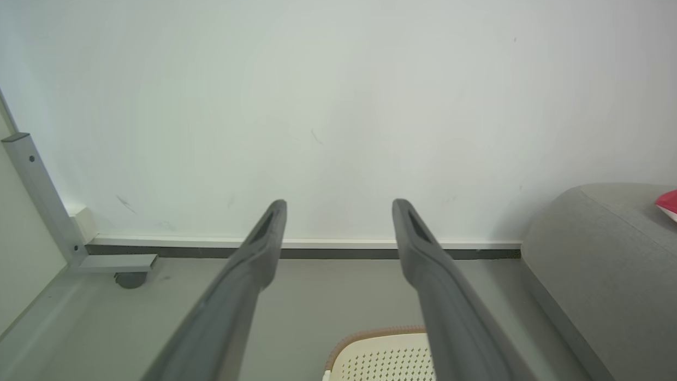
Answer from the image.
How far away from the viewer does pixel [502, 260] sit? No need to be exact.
Around 31 inches.
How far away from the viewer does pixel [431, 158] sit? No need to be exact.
Around 25 inches.
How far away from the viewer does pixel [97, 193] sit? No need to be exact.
Around 23 inches.
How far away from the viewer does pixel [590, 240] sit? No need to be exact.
Around 19 inches.
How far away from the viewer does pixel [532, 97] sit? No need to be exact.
Around 23 inches.
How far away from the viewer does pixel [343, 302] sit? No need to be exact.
Around 25 inches.
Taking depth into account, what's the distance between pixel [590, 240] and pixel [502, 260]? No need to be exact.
Around 12 inches.
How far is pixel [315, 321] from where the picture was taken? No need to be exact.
Around 23 inches.
